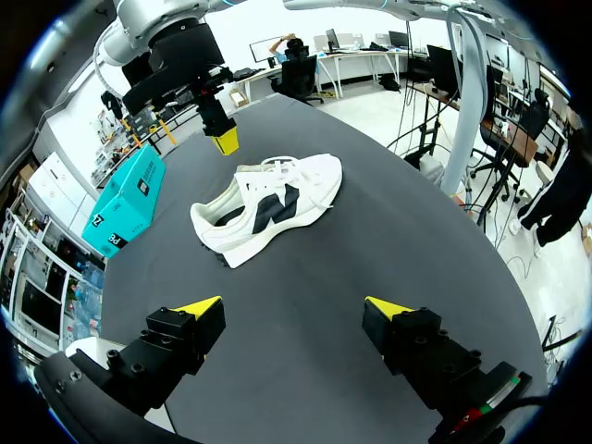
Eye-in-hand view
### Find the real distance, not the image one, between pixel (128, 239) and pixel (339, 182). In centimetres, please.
approx. 66.3 cm

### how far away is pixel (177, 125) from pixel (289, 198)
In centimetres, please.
approx. 339.3 cm

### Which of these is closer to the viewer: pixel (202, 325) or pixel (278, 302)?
pixel (202, 325)

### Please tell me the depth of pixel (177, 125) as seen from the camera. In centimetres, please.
approx. 252.1 cm

